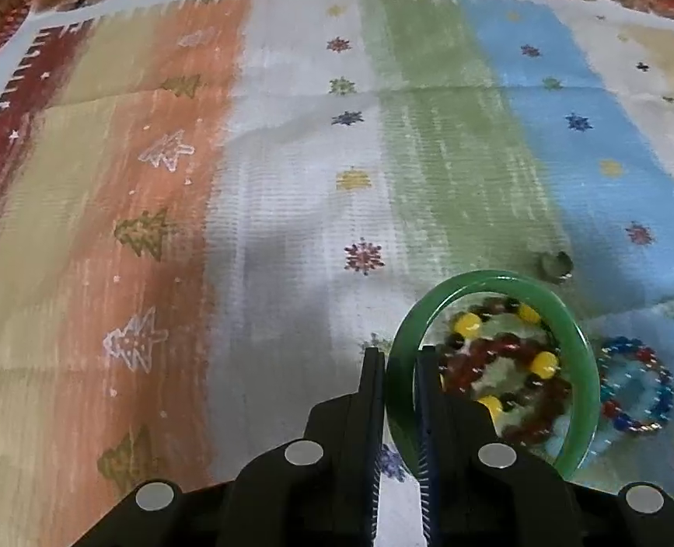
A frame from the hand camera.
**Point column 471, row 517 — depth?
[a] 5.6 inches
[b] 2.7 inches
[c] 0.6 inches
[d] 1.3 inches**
[b] 2.7 inches

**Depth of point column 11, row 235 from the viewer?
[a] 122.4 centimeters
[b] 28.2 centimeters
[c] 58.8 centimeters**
[b] 28.2 centimeters

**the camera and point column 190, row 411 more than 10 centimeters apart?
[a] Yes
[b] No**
[a] Yes

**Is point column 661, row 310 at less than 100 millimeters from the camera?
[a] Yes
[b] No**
[b] No

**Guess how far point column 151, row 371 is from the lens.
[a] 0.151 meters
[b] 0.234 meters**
[b] 0.234 meters

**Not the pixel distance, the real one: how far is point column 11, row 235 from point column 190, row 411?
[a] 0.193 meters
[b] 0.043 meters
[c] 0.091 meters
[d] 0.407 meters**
[a] 0.193 meters

